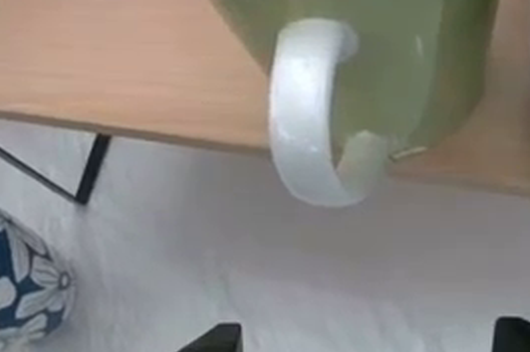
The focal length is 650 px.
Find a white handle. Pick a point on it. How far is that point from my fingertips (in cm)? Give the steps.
Where the fingertips would meet: at (362, 348), depth ≈ 10.9 cm
White handle: at (317, 44), depth ≈ 15.2 cm
Forward = object depth − fingertip depth = 15.2 − 10.9 = 4.3 cm
Right of the fingertips ≈ -0.6 cm
Down from the fingertips ≈ -6.4 cm
Straight-line distance = √(forward² + right² + down²) = √(4.3² + (-0.6)² + (-6.4)²) = 7.7 cm
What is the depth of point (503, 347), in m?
0.102
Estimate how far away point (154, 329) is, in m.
0.414
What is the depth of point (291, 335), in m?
0.391
